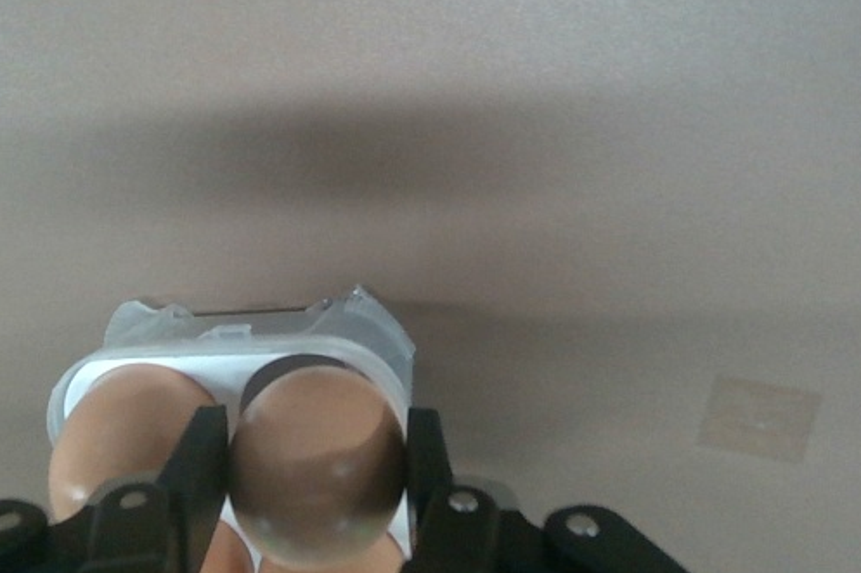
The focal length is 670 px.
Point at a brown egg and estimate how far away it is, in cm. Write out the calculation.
Position in the image: (316, 447)
Edges: (317, 366), (317, 566)
Apparent size = 566 - 366 = 200 px
True size: about 4.2 cm
Distance = focal length * true size / apparent size = 670 * 4.2 / 200 = 14.1 cm
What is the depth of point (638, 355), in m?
0.193
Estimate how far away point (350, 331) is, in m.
0.181
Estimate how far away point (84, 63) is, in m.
0.198
